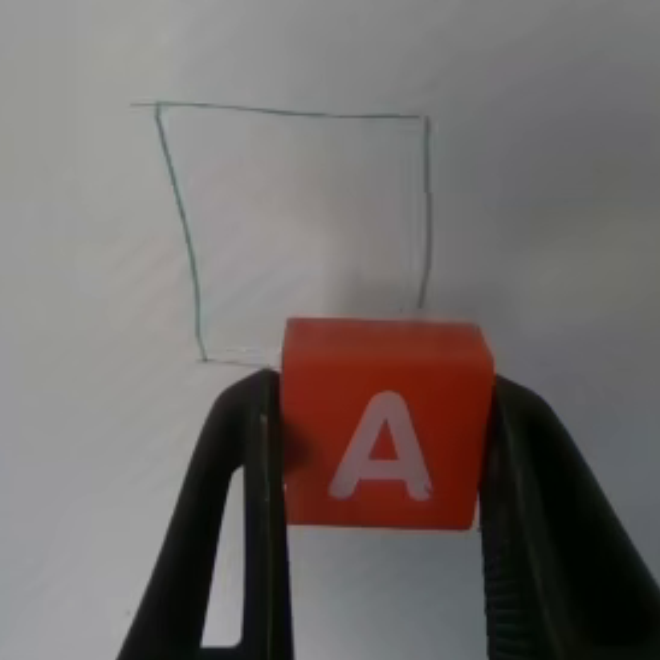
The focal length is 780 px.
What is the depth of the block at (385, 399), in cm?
11.8
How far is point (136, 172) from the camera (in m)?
0.15
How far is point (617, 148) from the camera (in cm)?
13.8
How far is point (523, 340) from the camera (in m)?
0.15
